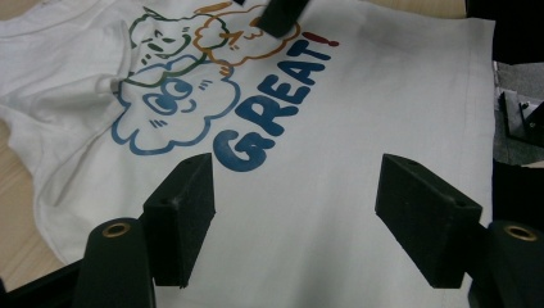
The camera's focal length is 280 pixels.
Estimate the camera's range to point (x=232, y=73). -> 22.4 centimeters
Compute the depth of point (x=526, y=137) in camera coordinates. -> 111.0 centimeters
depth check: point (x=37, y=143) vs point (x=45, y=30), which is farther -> point (x=45, y=30)
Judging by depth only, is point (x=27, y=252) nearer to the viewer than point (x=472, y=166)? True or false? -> true
